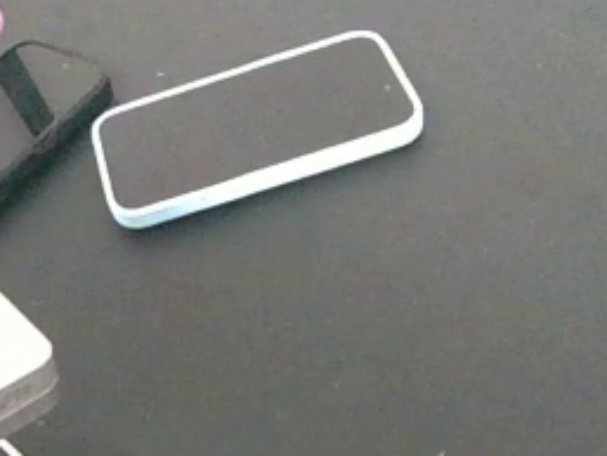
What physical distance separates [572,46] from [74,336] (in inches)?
10.73

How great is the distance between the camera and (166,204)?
421 millimetres

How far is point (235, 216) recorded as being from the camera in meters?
0.43

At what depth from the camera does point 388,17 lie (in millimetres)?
501

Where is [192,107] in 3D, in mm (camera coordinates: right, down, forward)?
(-55, -59, 459)

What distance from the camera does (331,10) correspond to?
51.0cm

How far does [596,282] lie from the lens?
381 millimetres

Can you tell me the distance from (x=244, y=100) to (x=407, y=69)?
8.2 centimetres

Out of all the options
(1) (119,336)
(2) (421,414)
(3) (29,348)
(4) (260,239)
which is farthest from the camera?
(4) (260,239)

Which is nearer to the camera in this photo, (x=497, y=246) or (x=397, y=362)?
(x=397, y=362)

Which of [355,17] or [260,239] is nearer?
[260,239]

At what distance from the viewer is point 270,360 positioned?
14.75 inches

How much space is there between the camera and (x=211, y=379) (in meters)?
0.37

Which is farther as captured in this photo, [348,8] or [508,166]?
[348,8]

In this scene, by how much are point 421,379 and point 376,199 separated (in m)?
0.09

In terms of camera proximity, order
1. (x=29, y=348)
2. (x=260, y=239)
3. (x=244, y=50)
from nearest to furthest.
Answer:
(x=29, y=348)
(x=260, y=239)
(x=244, y=50)

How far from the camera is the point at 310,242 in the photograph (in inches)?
16.17

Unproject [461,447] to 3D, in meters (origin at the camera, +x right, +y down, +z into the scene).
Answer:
(0.057, 0.080, 0.341)

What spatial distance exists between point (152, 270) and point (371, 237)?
0.10 meters

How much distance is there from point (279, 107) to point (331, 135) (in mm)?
33

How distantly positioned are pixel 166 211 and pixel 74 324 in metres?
0.07

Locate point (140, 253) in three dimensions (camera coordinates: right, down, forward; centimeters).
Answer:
(-7.5, 1.2, 41.9)

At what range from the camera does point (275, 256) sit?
1.339 feet
